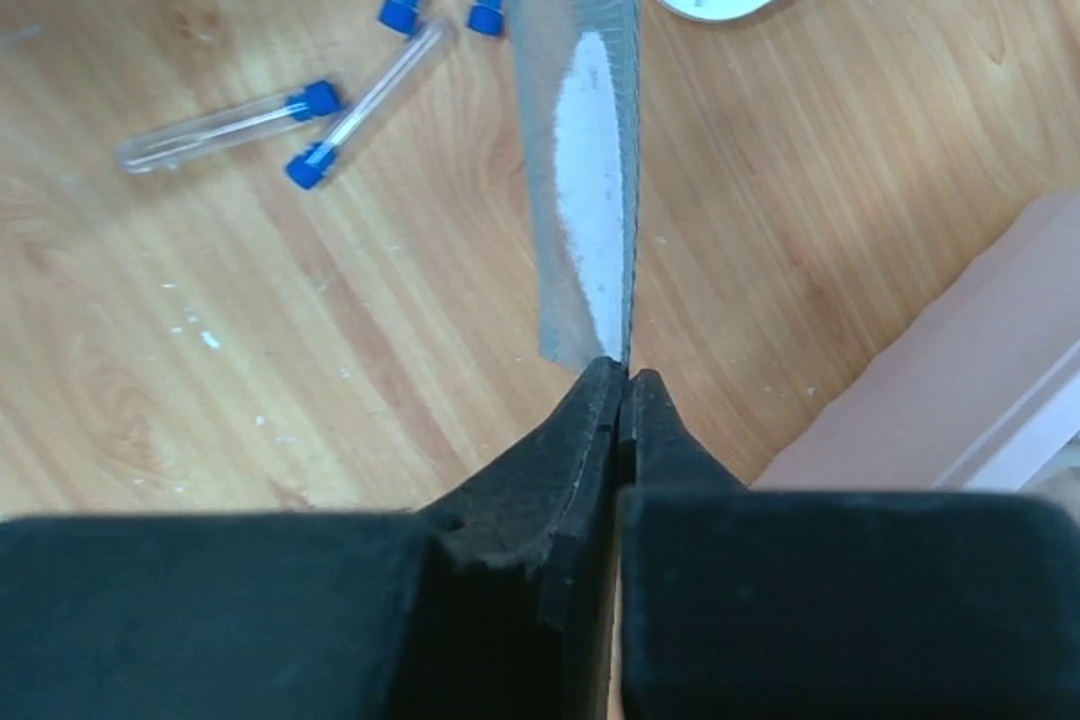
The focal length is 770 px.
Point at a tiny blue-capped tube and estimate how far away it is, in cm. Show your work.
Position in the image: (280, 111)
Opposite edges: (121, 163), (338, 93)
Apparent span = √((338 - 121)² + (163 - 93)²) = 228 px
Physical span ≈ 9.0 cm
Distance from the camera = focal length × physical span / apparent span = 770 × 9.0 / 228 = 30.4 cm
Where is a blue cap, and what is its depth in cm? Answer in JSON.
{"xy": [402, 4], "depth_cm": 28.6}
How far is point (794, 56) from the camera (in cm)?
31.2
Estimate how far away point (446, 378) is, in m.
0.321
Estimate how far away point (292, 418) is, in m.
0.318
